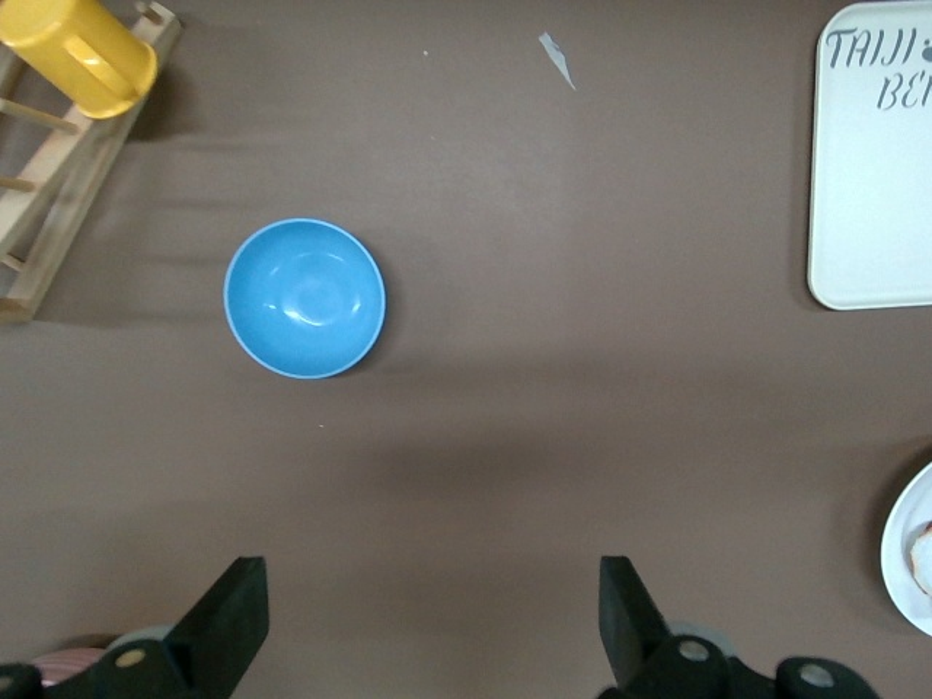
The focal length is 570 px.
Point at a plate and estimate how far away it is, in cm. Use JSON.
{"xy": [907, 520], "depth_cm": 55.0}
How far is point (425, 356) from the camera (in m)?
0.530
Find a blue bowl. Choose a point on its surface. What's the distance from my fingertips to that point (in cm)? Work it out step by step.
Where the fingertips would meet: pixel (435, 569), depth ≈ 16.4 cm
Blue bowl: pixel (302, 290), depth ≈ 50.4 cm
Forward = object depth - fingertip depth = 50.4 - 16.4 = 34.0 cm
Right of the fingertips ≈ -14.0 cm
Down from the fingertips ≈ -12.1 cm
Total distance = sqrt(forward^2 + right^2 + down^2) = sqrt(34.0^2 + (-14.0)^2 + (-12.1)^2) = 38.7 cm
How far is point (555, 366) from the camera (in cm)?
53.4
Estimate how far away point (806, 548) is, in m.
0.571
